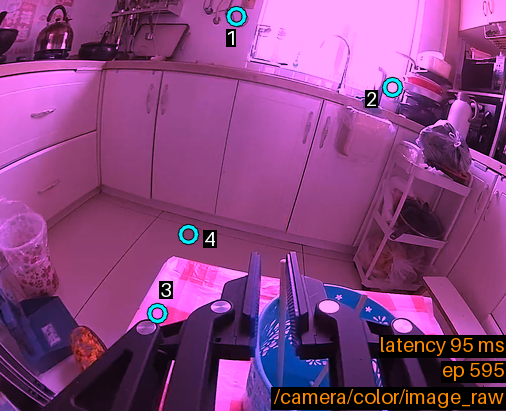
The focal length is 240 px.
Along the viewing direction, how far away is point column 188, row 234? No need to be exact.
Approximately 46 in
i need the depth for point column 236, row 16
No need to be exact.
Approximately 48 in
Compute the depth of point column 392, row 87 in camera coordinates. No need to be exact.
Approximately 52 in
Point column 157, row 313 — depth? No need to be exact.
Approximately 12 in
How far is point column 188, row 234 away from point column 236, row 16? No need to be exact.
Approximately 54 in
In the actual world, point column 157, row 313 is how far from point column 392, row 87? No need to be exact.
Approximately 70 in
